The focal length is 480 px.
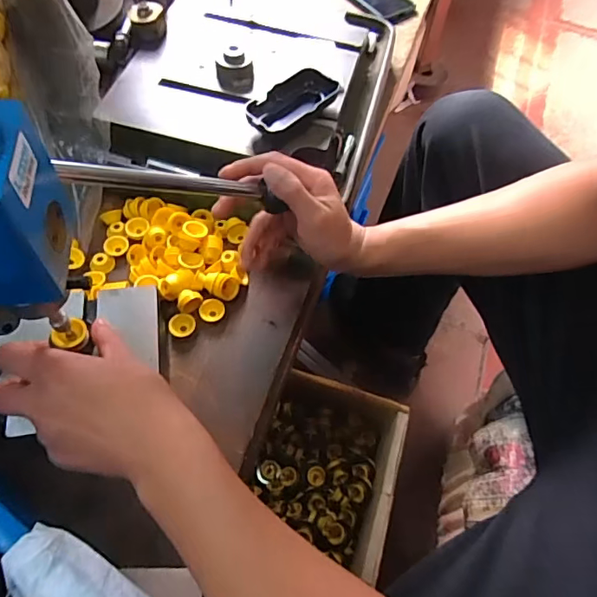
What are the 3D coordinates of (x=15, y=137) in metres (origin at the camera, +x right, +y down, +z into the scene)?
(-0.127, -0.072, 0.217)

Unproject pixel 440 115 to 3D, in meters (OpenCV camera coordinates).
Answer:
(0.149, -0.191, 0.506)

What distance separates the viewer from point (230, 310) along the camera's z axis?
48.4 cm

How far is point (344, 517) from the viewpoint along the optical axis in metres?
0.654

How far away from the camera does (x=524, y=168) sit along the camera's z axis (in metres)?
0.455

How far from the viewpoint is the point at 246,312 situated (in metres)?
0.485

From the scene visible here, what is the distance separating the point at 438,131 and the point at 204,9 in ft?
1.219

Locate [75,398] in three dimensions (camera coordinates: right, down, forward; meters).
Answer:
(-0.136, 0.061, 0.296)

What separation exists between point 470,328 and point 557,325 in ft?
1.455

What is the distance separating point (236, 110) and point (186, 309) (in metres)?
0.229

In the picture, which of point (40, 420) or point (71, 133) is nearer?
point (40, 420)

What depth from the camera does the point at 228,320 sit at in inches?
18.90

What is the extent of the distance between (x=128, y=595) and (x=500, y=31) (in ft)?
5.515

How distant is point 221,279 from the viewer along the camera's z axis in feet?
1.584

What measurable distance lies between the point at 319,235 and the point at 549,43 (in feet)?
4.838

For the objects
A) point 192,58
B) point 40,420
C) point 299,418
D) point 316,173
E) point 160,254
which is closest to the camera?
point 40,420

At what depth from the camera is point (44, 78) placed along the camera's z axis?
20.72 inches

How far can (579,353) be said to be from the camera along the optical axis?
0.485m

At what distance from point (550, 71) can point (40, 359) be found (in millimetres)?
1550

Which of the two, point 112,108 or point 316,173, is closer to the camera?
point 316,173

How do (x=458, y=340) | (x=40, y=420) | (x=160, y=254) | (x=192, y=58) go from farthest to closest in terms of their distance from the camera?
(x=458, y=340), (x=192, y=58), (x=160, y=254), (x=40, y=420)

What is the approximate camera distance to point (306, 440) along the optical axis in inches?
27.72

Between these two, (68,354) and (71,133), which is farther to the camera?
(71,133)
